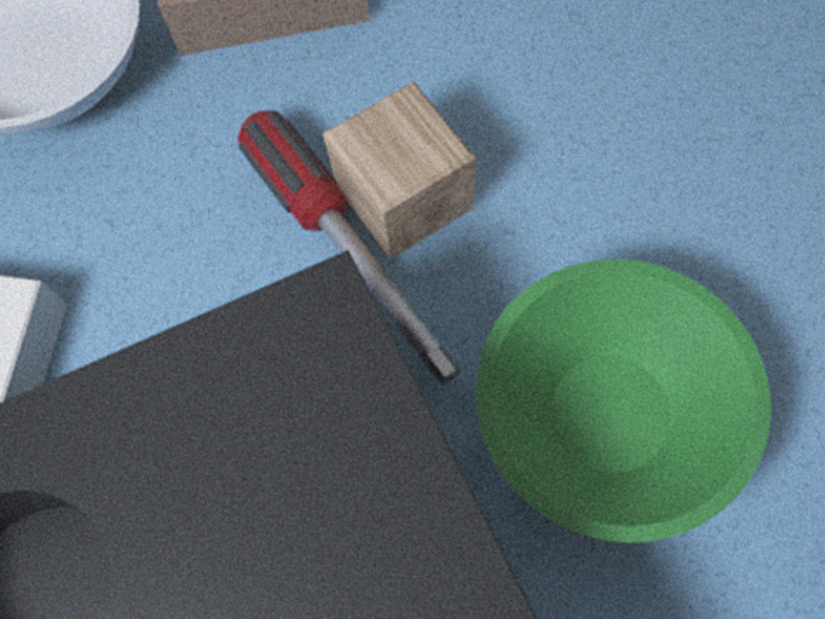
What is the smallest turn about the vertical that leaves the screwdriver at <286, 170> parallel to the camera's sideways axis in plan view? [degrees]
55°
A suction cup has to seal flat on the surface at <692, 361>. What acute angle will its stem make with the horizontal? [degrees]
42°
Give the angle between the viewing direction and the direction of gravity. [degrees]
23°
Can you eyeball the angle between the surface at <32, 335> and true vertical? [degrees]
2°
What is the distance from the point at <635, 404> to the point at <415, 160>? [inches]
4.2 inches
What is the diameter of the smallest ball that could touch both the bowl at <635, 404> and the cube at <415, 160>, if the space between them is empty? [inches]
1.8 inches
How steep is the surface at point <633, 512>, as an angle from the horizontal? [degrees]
49°
